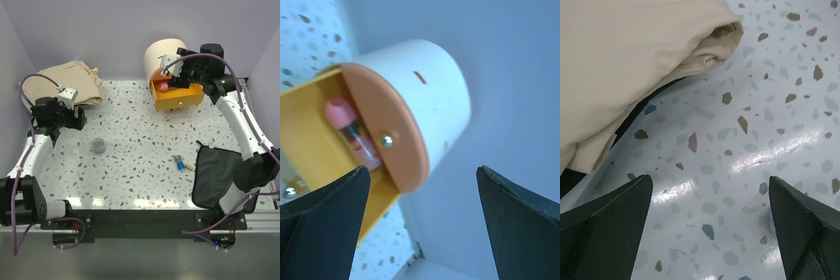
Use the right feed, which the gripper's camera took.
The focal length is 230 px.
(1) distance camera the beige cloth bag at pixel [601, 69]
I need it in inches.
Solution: 7.3 in from the camera.
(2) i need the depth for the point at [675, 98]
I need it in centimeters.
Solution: It's 33.8 cm away.
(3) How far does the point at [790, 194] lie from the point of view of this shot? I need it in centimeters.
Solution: About 10.2 cm from the camera.
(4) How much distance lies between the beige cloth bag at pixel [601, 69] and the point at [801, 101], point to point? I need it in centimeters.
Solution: Straight line: 25.7 cm.
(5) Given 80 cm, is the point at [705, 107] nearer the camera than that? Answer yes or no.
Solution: yes
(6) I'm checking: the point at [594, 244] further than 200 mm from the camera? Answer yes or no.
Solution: no
